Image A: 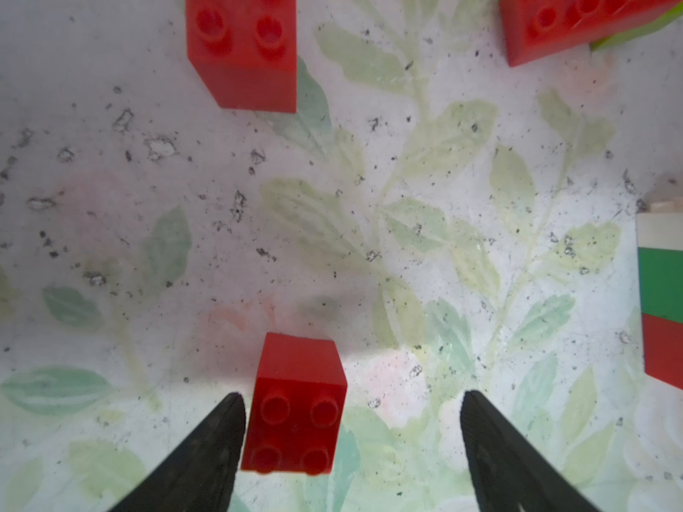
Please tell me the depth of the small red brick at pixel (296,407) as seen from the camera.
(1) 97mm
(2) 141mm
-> (1) 97mm
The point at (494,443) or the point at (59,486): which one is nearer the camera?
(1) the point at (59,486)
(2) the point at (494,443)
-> (2) the point at (494,443)
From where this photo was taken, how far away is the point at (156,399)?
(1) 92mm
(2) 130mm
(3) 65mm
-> (2) 130mm
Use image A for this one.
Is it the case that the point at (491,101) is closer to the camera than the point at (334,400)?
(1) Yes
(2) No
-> (2) No
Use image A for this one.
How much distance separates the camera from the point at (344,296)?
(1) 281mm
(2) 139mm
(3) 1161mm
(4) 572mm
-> (2) 139mm
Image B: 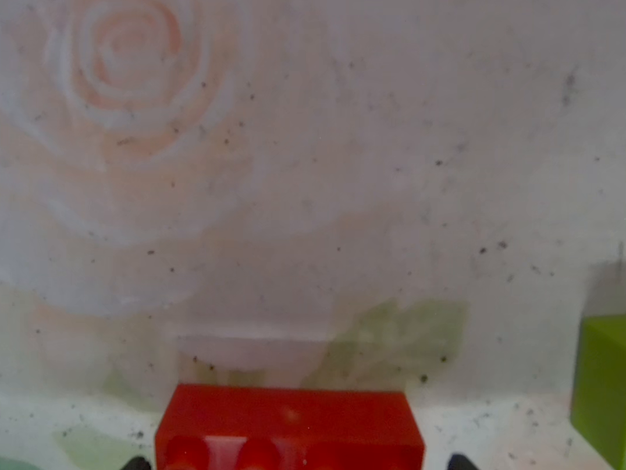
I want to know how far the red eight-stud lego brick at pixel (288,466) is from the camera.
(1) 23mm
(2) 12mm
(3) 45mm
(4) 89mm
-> (4) 89mm
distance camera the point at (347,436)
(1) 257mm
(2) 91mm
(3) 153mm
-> (2) 91mm
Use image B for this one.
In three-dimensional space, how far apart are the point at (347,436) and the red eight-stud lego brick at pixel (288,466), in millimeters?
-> 15mm
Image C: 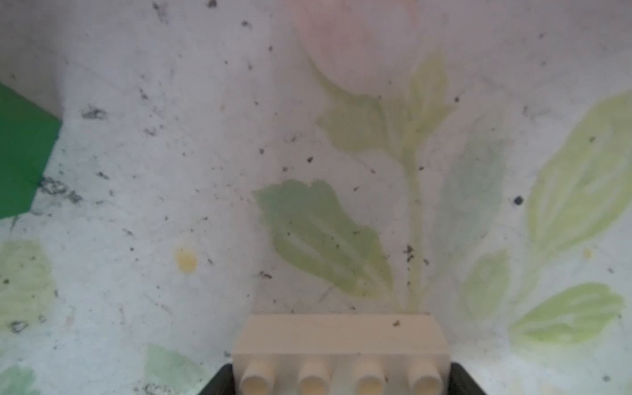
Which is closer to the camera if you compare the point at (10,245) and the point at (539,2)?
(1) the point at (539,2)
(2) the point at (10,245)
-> (1) the point at (539,2)
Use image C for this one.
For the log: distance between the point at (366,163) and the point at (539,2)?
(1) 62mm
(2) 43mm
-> (1) 62mm
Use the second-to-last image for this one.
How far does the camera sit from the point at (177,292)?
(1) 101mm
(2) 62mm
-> (1) 101mm
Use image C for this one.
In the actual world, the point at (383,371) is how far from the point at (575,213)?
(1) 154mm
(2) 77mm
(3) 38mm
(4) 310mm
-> (2) 77mm
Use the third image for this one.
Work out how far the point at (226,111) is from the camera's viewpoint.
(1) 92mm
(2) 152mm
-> (1) 92mm
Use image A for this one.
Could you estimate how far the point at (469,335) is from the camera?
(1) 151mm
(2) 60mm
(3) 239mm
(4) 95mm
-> (1) 151mm
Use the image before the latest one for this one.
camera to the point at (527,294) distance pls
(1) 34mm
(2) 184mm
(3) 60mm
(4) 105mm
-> (4) 105mm
